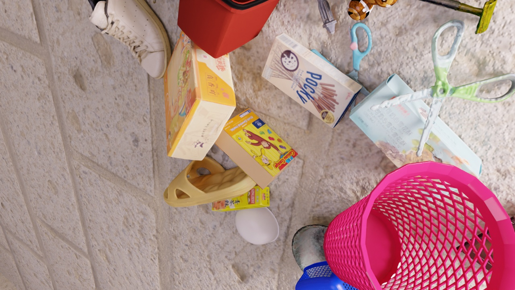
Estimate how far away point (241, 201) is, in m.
0.766
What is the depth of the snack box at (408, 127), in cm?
51.2
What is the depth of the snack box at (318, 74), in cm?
57.5
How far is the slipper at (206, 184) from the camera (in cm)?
77.6
